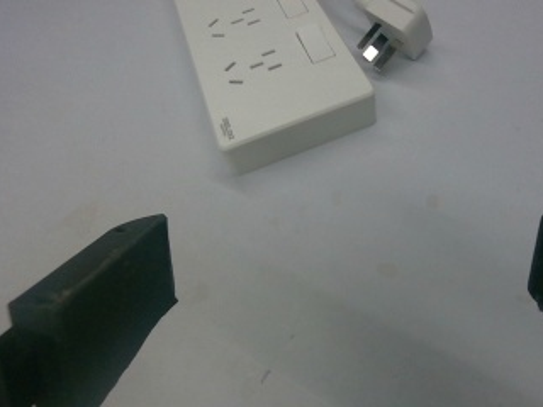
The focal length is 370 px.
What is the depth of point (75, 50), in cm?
27.9
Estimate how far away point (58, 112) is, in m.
0.249
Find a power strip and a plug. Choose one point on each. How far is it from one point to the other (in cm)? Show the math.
Power strip: pixel (287, 89), depth ≈ 19.8 cm
Plug: pixel (399, 33), depth ≈ 20.4 cm
Offset across the image ≈ 7.0 cm
Depth offset = 20.4 − 19.8 = 0.6 cm
Straight-line distance = √(offset across the image² + depth offset²) = √(7.0² + 0.6²) = 7.0 cm
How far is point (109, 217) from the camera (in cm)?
20.3
